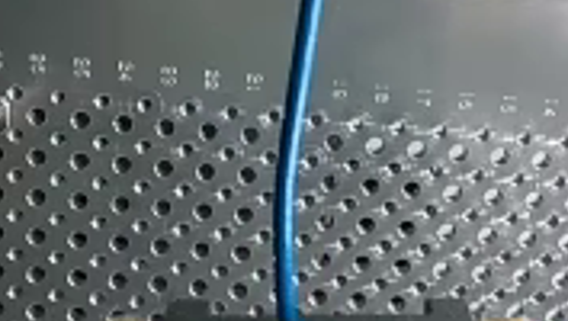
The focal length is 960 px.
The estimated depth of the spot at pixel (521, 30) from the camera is 44.8 centimetres.
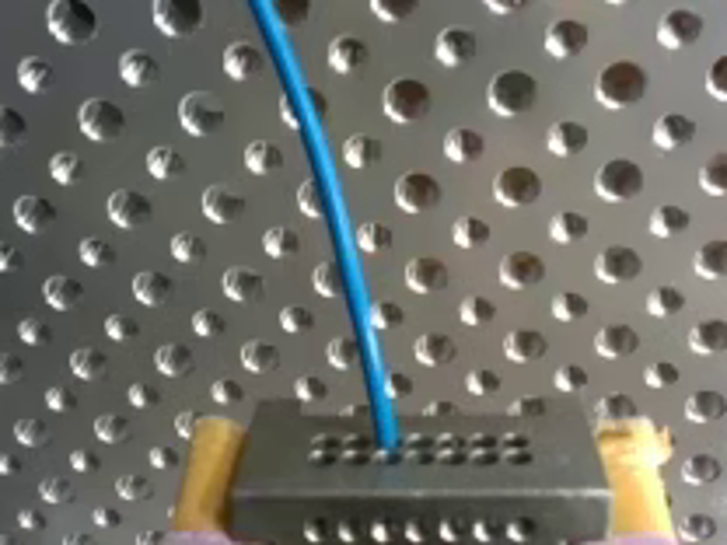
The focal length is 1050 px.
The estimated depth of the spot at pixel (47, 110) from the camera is 21.0 centimetres.
